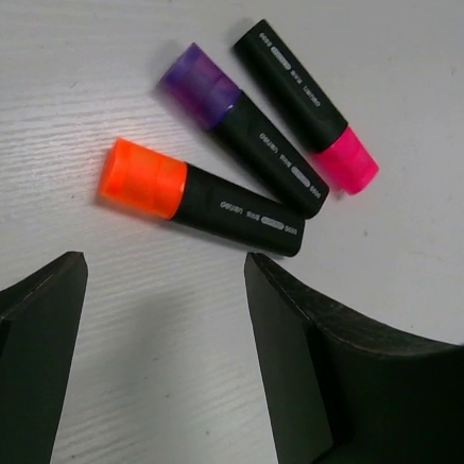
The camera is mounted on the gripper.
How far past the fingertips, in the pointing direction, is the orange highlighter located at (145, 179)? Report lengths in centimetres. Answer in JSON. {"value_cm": 4}
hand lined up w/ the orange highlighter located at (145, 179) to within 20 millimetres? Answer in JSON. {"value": true}
